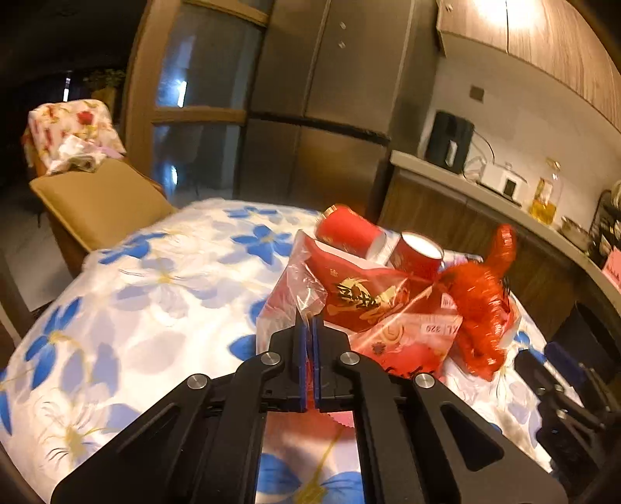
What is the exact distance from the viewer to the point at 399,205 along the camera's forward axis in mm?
912

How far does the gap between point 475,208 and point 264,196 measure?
0.937 metres

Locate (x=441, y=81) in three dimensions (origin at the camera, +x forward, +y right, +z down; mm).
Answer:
(981, 782, -1022)

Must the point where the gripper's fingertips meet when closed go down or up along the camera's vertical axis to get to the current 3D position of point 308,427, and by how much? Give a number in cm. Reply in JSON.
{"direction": "down", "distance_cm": 7.8}

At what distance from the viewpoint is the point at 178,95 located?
754mm

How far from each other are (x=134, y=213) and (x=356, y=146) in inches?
29.84

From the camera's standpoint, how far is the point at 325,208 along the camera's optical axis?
96.5cm

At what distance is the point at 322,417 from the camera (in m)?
0.135

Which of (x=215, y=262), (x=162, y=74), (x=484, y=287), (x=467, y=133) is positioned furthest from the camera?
(x=467, y=133)

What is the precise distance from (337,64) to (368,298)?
939 mm

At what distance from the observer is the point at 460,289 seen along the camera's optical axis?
0.561 ft

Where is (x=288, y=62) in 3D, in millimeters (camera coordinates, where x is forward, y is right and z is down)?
(797, -87, -835)

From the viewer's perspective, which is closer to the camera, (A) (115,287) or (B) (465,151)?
(A) (115,287)

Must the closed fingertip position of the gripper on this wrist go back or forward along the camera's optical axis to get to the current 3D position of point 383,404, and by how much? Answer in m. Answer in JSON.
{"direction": "back", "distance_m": 0.077}

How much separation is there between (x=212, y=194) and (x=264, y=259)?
110.2cm

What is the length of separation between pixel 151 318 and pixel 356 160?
82.6 cm

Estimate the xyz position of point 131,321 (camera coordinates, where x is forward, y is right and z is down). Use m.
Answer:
(0.151, -0.145, 0.056)

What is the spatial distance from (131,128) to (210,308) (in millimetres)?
915

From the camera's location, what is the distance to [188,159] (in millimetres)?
979

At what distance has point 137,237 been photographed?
0.936 feet

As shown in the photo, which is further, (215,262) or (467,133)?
(467,133)

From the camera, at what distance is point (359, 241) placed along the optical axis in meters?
0.317

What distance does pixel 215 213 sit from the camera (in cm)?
40.2

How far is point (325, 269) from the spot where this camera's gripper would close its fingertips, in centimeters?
2.8

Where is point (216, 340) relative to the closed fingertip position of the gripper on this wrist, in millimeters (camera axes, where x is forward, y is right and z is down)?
(38, -72, 33)

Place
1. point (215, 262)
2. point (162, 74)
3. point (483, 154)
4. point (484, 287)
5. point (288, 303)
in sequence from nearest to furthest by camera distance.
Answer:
1. point (288, 303)
2. point (484, 287)
3. point (215, 262)
4. point (162, 74)
5. point (483, 154)

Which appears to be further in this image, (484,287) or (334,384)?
(484,287)
